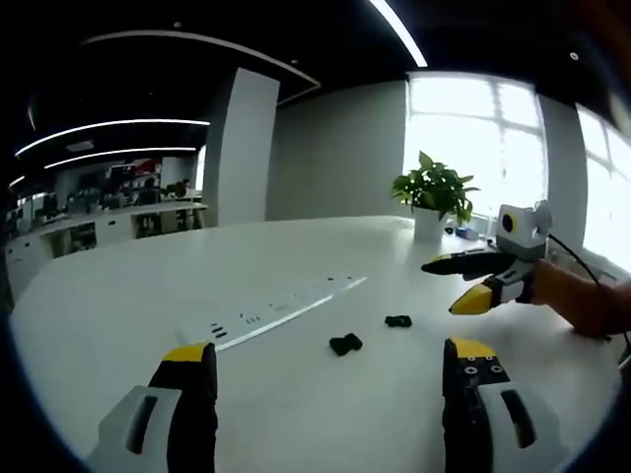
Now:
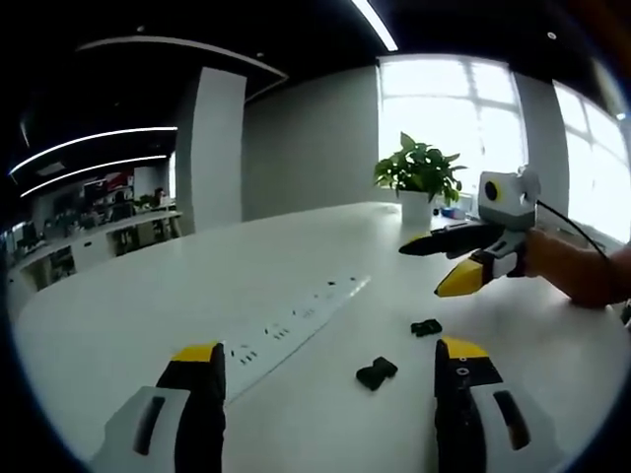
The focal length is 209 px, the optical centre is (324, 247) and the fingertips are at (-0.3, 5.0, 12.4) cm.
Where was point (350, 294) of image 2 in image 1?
[345, 288]
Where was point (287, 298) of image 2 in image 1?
[290, 288]
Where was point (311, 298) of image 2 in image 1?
[311, 287]
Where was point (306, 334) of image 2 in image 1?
[301, 310]
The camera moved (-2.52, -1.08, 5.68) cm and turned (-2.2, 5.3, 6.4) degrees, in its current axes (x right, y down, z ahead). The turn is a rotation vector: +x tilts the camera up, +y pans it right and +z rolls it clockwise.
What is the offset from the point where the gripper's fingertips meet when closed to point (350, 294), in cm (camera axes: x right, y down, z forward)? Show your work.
In image 1: (345, 288)
Lens distortion: small
Without the rotation = (345, 288) rotated by (2.2, -5.3, -6.4) degrees = (329, 278)
Disparity in x = 329 - 350 = -21 px
Pixels from centre = 329 - 324 = 5 px
Depth = (focal length * move right - pixels from centre * move ahead) / disparity = (209 * (-2.52) - 5 * 5.68) / (-21) = (-526.68 - 28.4) / (-21) = -555.08 / (-21) = 26.4 cm
Right of the camera: about 3.3 cm
Down from the camera: about 6.1 cm
Offset = (right, down, depth) - fingertips = (3.3, 6.1, 26.4) - (-0.3, 5.0, 12.4) = (3.6, 1.1, 14.0) cm
Between the fingers? no
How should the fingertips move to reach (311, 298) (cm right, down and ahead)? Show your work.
In image 1: (311, 287)
Lens distortion: small
Without the rotation = (311, 287) rotated by (2.2, -5.3, -6.4) degrees = (296, 281)
Disparity in y = 281 - 298 = -17 px
Pixels from centre = 281 - 247 = 34 px
Depth = (focal length * move down - pixels from centre * move ahead) / disparity = (209 * (-1.08) - 34 * 5.68) / (-17) = (-225.72 - 193.12) / (-17) = -418.84 / (-17) = 24.6 cm
Right of the camera = (x - centre x) * depth / focal length = (311 - 324) * 24.6 / 209 = -1.5 cm
Down from the camera = (y - centre y) * depth / focal length = (298 - 247) * 24.6 / 209 = 6.0 cm
Offset = (right, down, depth) - fingertips = (-1.5, 6.0, 24.6) - (-0.3, 5.0, 12.4) = (-1.2, 1.0, 12.2) cm
Between the fingers? no
